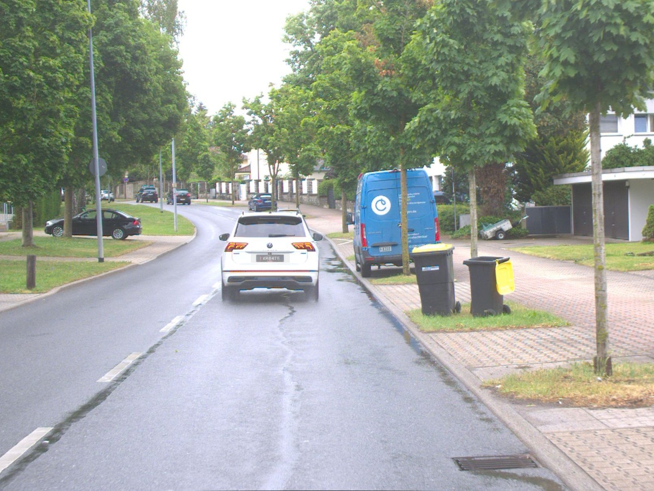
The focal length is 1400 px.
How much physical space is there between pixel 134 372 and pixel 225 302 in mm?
11289

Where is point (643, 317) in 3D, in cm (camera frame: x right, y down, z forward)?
(434, 98, 1925)

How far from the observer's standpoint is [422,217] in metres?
34.1

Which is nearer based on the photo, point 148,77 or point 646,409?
point 646,409

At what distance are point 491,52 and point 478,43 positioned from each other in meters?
0.28

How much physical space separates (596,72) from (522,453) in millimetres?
3485

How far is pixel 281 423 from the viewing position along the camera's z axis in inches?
422

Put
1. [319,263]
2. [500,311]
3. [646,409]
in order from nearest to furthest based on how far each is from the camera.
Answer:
[646,409] → [500,311] → [319,263]

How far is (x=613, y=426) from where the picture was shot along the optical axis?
10.2 metres

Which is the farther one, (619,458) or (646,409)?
(646,409)

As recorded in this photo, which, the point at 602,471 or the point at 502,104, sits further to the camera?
the point at 502,104

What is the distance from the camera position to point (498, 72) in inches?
801

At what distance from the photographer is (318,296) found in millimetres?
23071

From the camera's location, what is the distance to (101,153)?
2006 inches

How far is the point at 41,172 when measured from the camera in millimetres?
40089

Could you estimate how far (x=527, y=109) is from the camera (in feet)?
66.6

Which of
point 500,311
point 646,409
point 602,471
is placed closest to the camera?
point 602,471

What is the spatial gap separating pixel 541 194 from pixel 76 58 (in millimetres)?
32862

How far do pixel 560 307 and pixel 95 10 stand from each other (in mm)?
24217

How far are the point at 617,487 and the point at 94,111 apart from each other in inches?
1693

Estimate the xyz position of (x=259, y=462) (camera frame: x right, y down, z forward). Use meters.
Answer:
(-0.42, 1.35, 8.77)

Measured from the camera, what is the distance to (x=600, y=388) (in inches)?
458

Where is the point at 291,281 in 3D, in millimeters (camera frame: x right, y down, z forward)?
(-634, 631, 24847)
